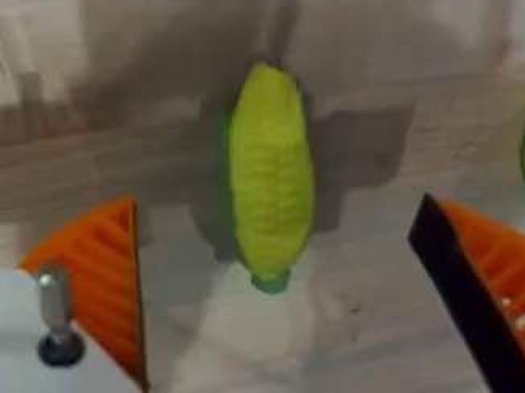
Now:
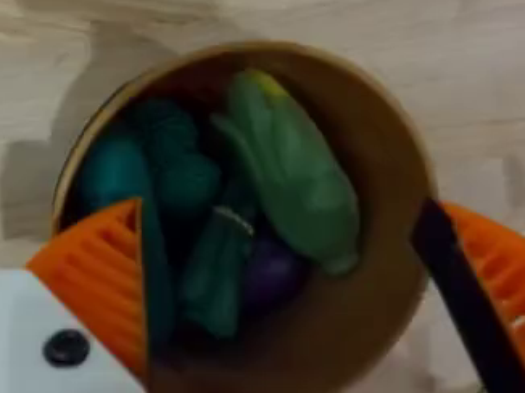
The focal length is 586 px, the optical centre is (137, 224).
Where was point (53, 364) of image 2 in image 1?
on the gripper
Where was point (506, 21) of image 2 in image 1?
out of view
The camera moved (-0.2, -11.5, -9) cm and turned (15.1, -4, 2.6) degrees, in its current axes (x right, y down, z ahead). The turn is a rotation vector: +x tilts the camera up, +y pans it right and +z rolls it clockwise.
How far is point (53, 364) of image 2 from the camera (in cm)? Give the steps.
In image 1: it moves with the camera, so can't triangulate
Estimated depth ≈ 10.5 cm
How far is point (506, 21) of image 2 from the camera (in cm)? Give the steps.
In image 1: out of view, so can't triangulate
Estimated depth ≈ 28.8 cm
